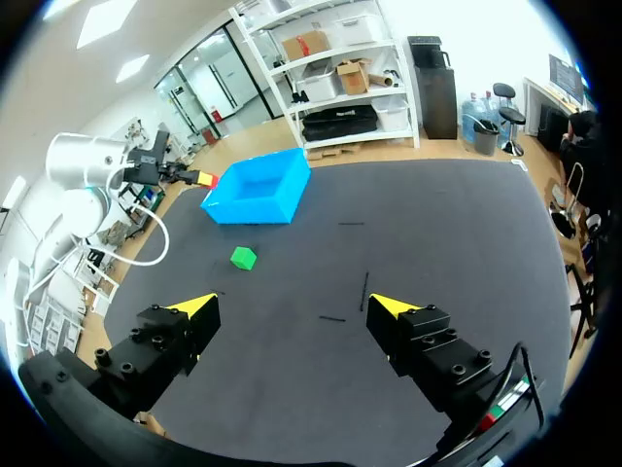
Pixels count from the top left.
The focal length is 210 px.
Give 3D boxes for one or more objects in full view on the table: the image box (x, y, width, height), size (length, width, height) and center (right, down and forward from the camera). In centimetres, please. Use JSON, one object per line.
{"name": "green cube", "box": [230, 246, 27, 24], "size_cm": [3.7, 3.3, 2.8], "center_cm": [-11.8, 5.0, 35.9]}

